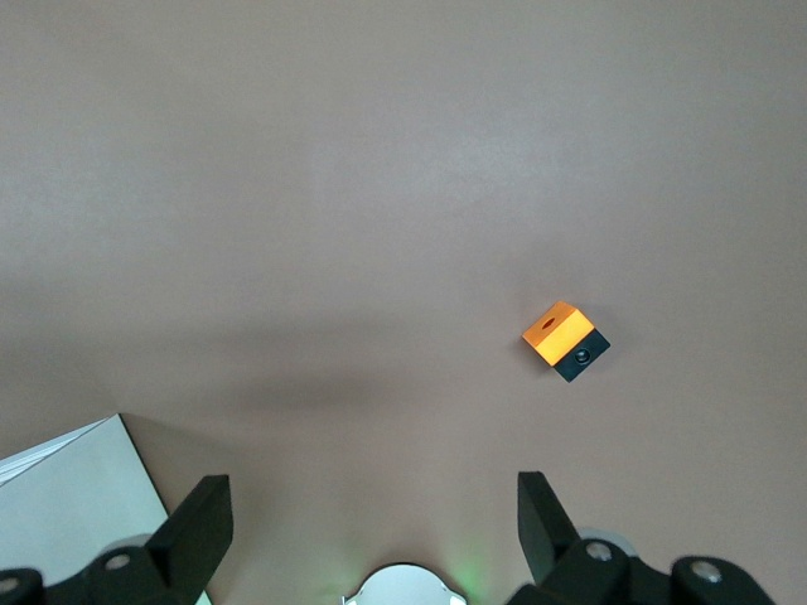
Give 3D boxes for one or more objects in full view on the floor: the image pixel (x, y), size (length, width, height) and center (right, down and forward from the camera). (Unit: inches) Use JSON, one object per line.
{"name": "orange and black block", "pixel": [564, 337], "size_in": [2.9, 2.8, 2.9], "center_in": [8.1, 1.7, 24.9]}

